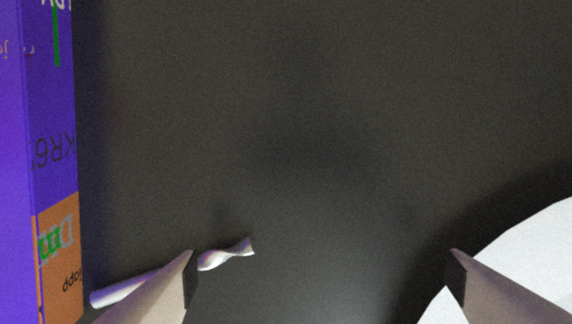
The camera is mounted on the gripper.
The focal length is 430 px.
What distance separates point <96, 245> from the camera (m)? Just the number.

0.196

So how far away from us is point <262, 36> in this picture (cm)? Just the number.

17.3

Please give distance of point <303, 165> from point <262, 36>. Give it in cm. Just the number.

5.6

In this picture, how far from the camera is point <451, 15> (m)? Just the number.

0.169

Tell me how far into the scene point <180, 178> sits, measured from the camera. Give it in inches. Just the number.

7.4

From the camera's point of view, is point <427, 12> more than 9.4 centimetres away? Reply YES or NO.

YES

